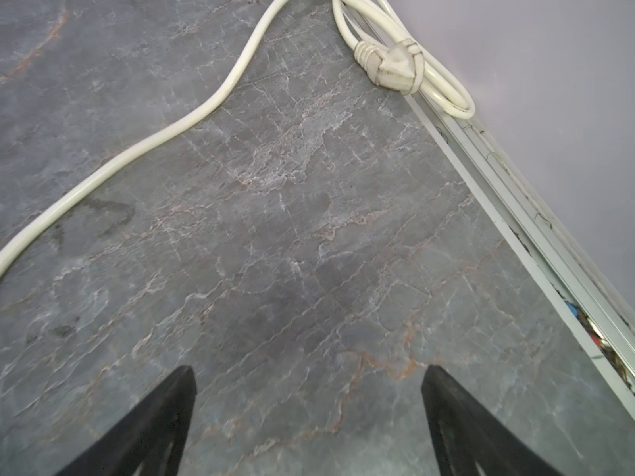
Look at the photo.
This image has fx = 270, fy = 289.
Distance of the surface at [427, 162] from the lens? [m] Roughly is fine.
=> 0.19
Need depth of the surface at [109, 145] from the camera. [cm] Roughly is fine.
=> 18
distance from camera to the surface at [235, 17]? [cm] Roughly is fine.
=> 22
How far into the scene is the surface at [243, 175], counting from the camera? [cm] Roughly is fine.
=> 18
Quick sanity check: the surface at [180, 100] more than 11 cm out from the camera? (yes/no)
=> Yes
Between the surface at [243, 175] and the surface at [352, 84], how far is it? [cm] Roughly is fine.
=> 11
